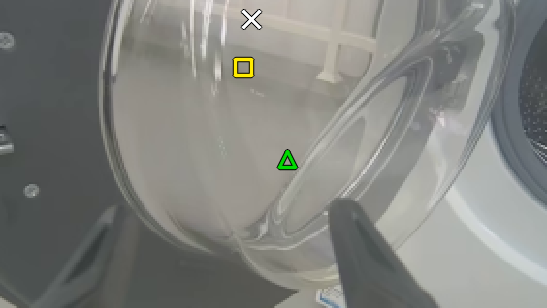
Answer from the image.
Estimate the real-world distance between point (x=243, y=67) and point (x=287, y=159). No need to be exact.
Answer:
6 centimeters
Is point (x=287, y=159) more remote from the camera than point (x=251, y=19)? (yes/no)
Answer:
yes
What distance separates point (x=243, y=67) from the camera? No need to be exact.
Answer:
24 centimeters
